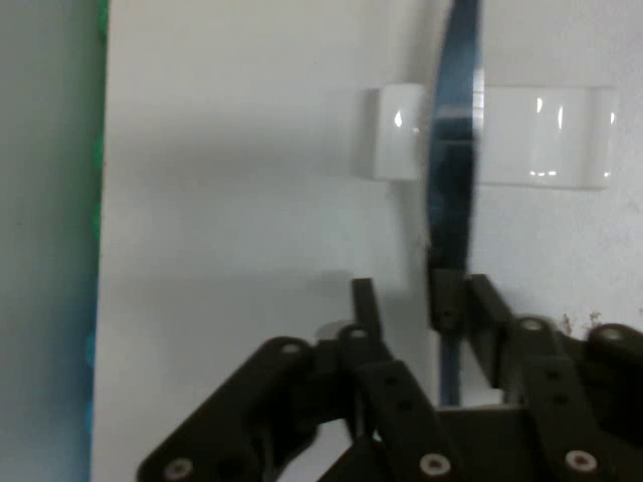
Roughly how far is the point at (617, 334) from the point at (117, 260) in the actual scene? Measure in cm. 18.1
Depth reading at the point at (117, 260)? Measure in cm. 24.4
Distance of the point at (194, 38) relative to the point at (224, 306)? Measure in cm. 10.4
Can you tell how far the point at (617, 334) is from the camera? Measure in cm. 14.9
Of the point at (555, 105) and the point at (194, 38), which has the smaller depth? point at (555, 105)
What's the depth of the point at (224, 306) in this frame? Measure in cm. 24.0
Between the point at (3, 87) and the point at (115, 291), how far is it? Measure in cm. 18.3
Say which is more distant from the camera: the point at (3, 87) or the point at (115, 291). point at (3, 87)
